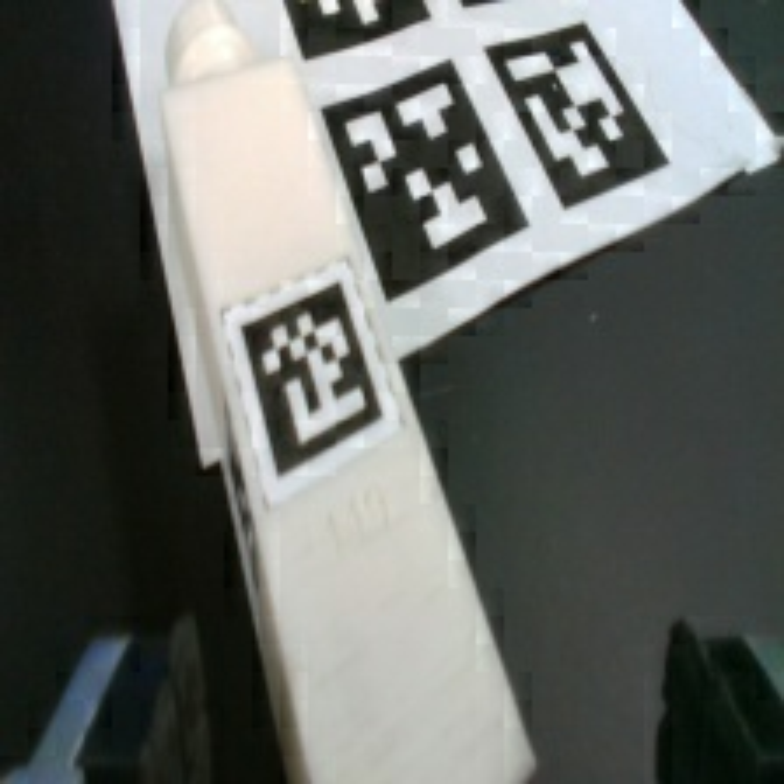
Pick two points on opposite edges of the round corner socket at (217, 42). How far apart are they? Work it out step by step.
True span ≈ 1.9 cm
Opposite edges: (169, 42), (250, 42)
Apparent span = 250 - 169 = 81 px
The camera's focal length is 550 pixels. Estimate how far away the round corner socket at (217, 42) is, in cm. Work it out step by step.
Depth = focal length × true span / apparent span = 550 × 1.9 / 81 = 12.9 cm
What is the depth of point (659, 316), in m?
0.162
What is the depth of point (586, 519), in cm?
13.4
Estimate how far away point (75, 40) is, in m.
0.168
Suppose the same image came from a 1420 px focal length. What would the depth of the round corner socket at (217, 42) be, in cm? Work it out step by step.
Depth = focal length × true span / apparent span = 1420 × 1.9 / 81 = 33.3 cm
